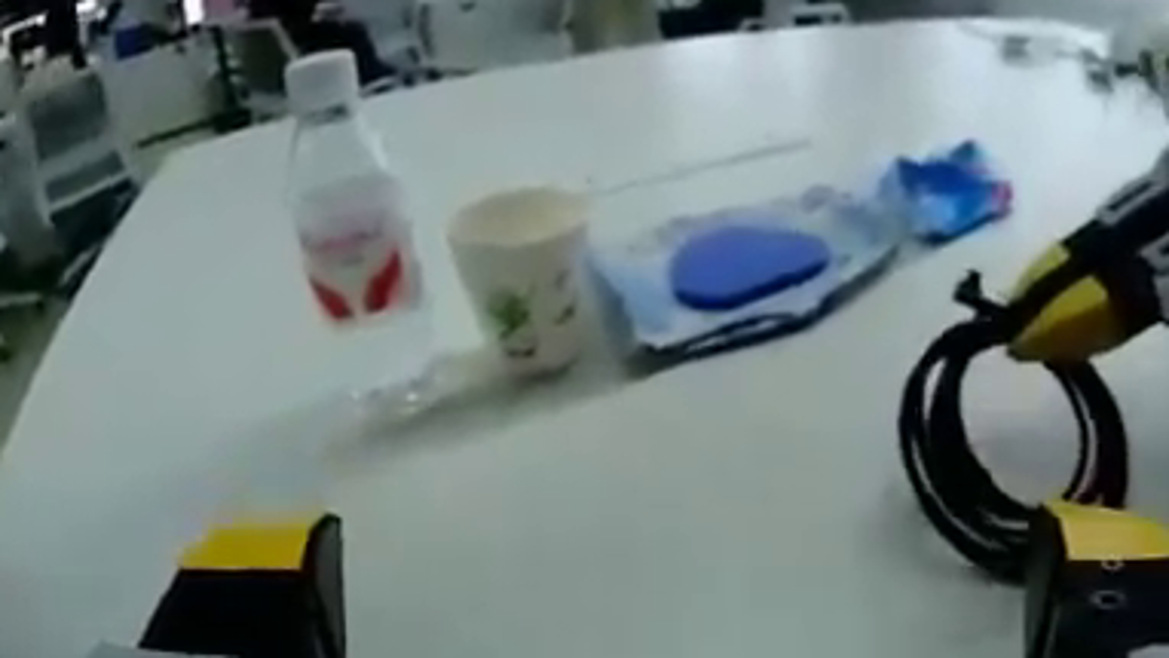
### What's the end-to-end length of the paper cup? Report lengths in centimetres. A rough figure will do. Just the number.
9

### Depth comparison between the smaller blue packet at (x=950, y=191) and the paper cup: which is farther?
smaller blue packet

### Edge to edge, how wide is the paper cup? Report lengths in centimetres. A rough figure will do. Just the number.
6

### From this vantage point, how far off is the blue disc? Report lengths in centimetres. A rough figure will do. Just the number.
40

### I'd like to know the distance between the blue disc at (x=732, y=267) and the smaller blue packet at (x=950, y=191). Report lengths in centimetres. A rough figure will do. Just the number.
22

